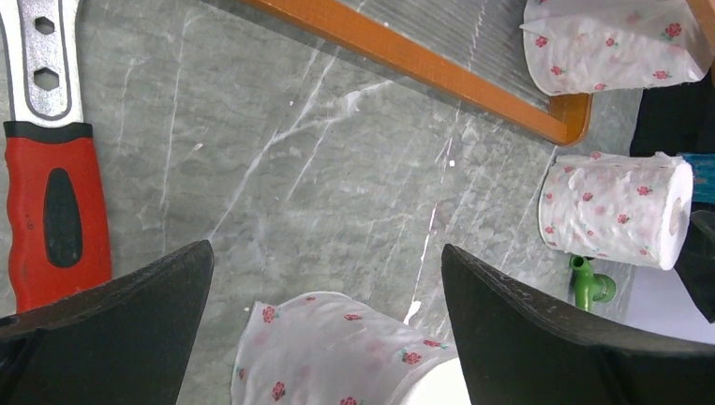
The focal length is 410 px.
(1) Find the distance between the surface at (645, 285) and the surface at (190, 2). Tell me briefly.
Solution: Roughly 84.6 cm.
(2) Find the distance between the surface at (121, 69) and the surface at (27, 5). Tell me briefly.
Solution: Roughly 4.0 cm.
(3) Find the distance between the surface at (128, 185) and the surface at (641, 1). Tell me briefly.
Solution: Roughly 35.8 cm.
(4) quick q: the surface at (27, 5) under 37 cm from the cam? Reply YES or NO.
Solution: YES
